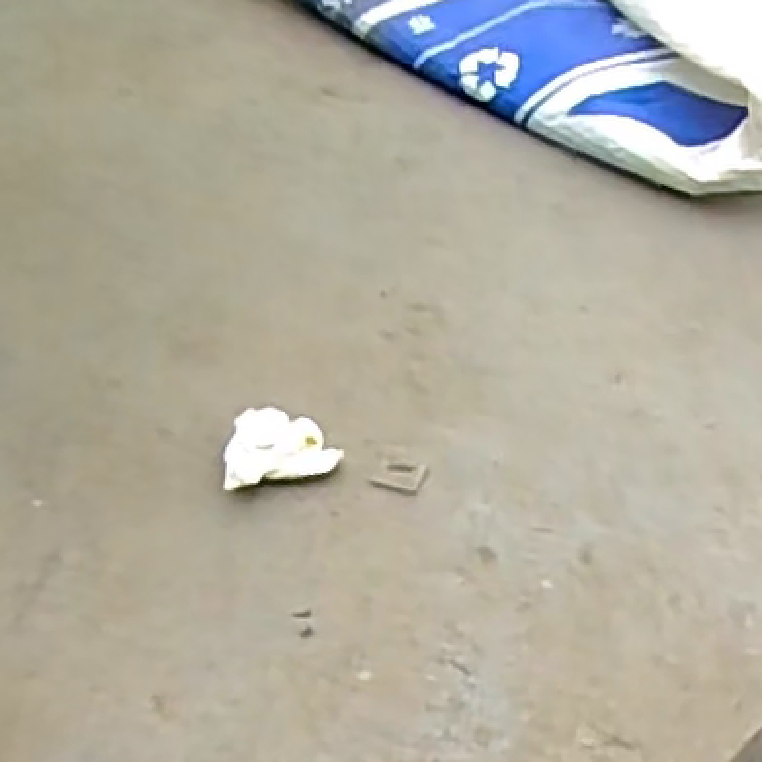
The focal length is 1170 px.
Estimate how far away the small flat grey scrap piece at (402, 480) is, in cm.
71.1
